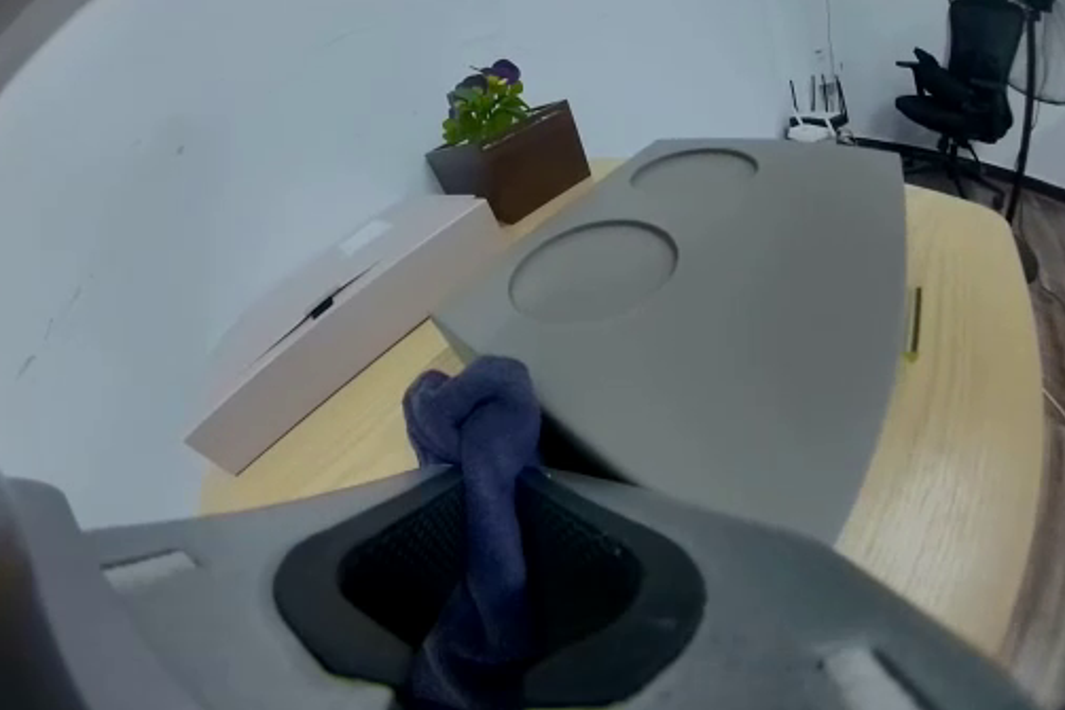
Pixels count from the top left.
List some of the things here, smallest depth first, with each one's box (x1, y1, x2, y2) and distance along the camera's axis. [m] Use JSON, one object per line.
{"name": "gray plastic board", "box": [434, 140, 906, 543], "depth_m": 0.092}
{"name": "white cardboard box", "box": [186, 195, 504, 473], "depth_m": 0.212}
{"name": "purple pansy plant", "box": [443, 59, 529, 144], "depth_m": 0.314}
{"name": "brown planter box", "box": [426, 102, 591, 225], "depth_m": 0.332}

